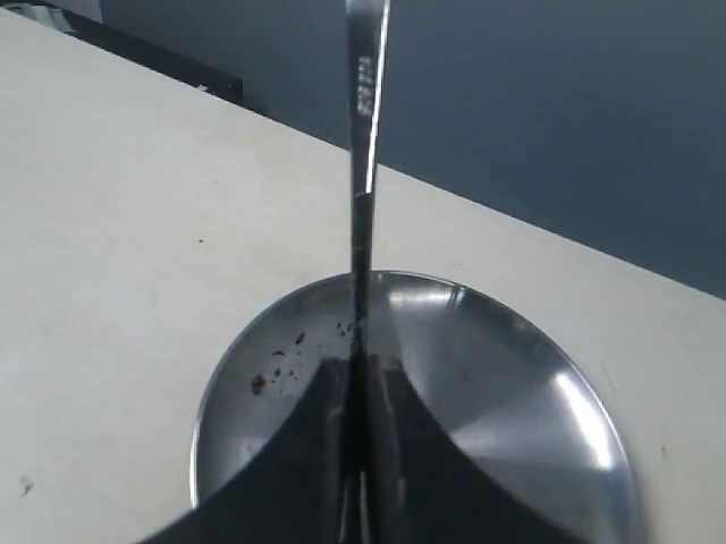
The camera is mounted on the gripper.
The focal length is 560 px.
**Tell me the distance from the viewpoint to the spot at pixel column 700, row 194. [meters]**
0.700m

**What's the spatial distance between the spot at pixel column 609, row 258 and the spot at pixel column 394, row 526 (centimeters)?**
48.0cm

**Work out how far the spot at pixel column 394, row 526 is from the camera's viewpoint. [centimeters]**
6.2cm

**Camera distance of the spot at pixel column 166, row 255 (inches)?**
16.3in

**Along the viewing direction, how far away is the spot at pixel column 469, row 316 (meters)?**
0.407m

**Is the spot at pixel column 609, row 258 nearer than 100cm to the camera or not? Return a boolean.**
True

